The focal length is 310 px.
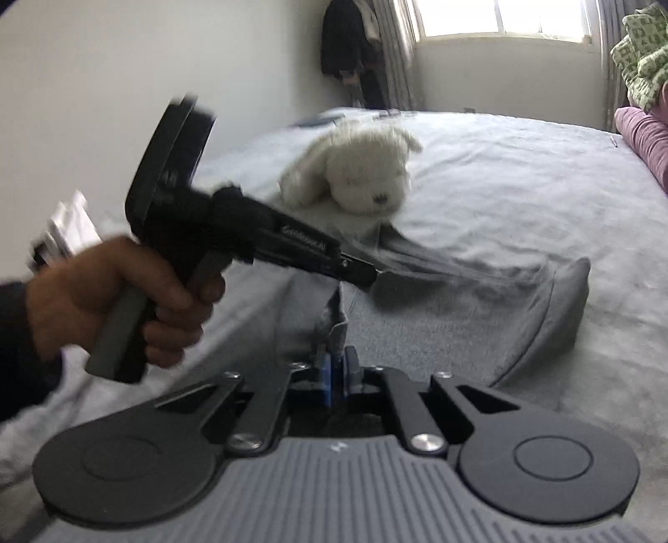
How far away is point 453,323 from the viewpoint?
0.231 m

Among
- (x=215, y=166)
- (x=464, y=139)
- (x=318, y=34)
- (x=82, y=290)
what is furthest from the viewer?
(x=318, y=34)

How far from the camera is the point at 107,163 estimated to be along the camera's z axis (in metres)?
1.240

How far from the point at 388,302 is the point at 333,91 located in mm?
2498

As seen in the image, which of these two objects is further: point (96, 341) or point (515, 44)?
point (515, 44)

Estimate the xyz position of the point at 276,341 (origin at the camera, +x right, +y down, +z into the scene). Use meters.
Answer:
(-0.048, 0.051, 0.242)

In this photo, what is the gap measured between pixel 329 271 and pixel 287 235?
4.1 centimetres

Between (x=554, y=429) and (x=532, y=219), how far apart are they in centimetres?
37.1

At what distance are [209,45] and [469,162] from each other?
1786 mm

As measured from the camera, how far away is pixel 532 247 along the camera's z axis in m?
0.293

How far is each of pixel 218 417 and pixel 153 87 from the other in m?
1.901

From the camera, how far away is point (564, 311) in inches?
7.17

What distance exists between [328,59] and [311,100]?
0.380 metres

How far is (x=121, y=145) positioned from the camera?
126.6 centimetres

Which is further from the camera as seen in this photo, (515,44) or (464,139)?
(515,44)

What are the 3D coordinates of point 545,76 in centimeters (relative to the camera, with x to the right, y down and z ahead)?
(136.1, -130.8, 135.9)

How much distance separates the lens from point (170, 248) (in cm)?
17.0

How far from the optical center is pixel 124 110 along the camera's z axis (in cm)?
119.8

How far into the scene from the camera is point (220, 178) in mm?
851

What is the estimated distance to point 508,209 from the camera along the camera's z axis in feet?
1.223

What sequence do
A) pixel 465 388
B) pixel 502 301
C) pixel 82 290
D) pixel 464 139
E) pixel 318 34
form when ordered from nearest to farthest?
pixel 465 388 → pixel 82 290 → pixel 502 301 → pixel 464 139 → pixel 318 34

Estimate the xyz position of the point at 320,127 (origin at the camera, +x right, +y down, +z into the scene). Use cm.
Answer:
(-7.3, -67.7, 128.9)

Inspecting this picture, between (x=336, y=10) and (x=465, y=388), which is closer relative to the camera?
(x=465, y=388)
